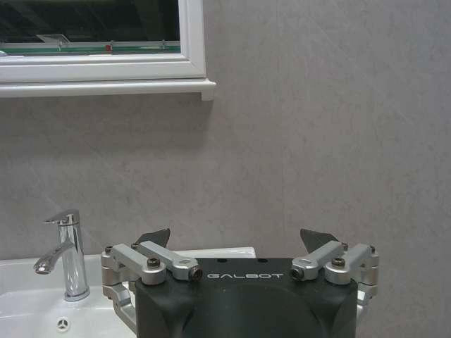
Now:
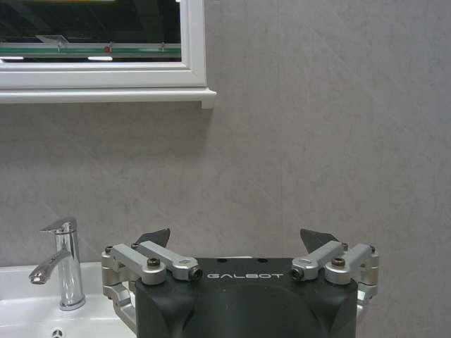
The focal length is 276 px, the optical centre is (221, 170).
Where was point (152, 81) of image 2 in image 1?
[152, 72]
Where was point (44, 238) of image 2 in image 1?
[48, 231]
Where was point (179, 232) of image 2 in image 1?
[180, 223]
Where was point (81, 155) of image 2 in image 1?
[83, 149]
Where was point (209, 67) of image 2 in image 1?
[208, 59]
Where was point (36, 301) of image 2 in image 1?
[42, 292]
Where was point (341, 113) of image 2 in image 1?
[341, 103]
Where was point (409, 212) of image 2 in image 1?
[411, 201]
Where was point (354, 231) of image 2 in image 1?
[355, 221]
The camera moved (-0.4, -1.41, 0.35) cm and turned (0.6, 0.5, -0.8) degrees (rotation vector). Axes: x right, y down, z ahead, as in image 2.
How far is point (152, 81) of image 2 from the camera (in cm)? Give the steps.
Same point in image 1: (152, 72)
Lens distortion: small
Corrected for the turn = (152, 72) rotated by (-0.6, -0.5, 0.8) degrees = (151, 74)
Parallax in y = 74 − 81 = -7 px, too small to triangulate
Depth by eye ≈ 53.9 cm
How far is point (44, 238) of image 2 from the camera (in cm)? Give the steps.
Same point in image 1: (48, 231)
Lens distortion: small
Corrected for the turn = (48, 231) rotated by (-0.6, -0.5, 0.8) degrees = (43, 232)
Parallax in y = 232 − 238 = -6 px, too small to triangulate
Depth by eye ≈ 64.5 cm
